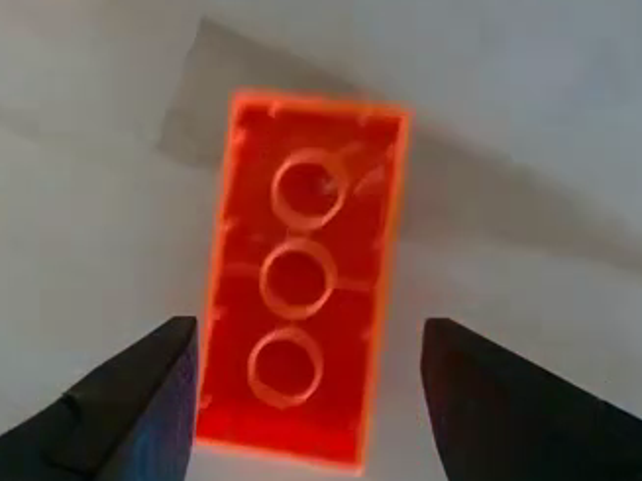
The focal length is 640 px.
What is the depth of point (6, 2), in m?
0.149
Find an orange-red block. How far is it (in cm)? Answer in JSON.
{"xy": [301, 281], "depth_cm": 11.6}
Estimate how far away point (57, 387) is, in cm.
14.4
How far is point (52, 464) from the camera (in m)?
0.060
